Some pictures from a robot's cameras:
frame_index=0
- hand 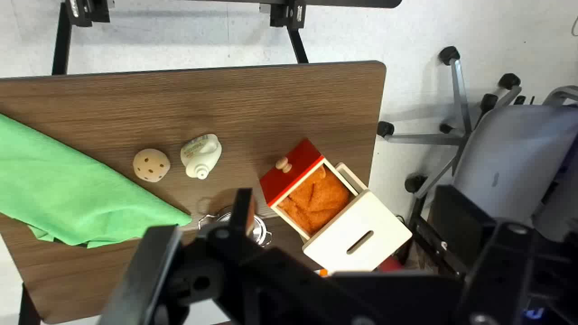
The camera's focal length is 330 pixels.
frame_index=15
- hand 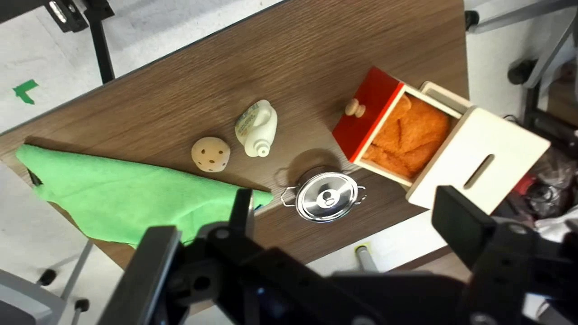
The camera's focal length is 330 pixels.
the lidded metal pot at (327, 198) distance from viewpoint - 52 cm
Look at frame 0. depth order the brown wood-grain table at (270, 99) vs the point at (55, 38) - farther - the point at (55, 38)
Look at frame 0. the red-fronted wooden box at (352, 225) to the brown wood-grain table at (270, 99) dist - 24 cm
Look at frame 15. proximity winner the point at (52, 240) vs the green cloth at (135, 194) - the green cloth at (135, 194)
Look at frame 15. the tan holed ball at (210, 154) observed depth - 44 cm
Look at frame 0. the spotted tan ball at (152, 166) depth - 49 cm
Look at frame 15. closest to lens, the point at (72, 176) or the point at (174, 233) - the point at (174, 233)
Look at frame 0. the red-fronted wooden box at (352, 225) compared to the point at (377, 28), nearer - the red-fronted wooden box at (352, 225)
